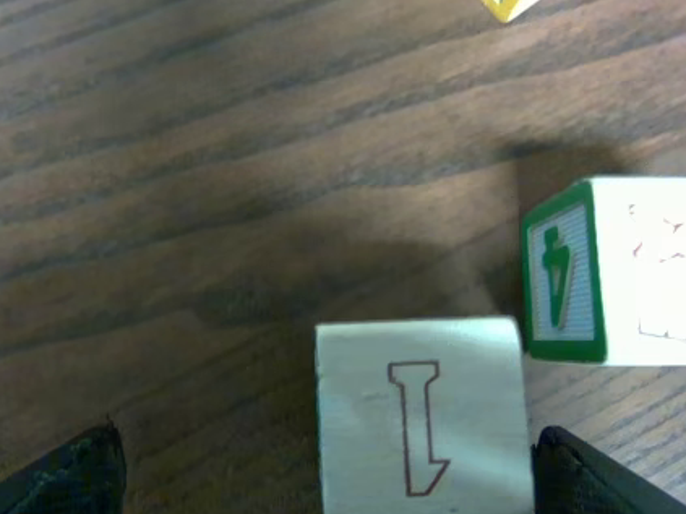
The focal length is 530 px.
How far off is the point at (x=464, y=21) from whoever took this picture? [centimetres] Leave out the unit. 12.2
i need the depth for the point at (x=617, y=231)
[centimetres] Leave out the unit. 8.4
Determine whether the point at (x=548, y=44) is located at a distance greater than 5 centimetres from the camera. Yes
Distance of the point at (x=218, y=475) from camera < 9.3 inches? Yes
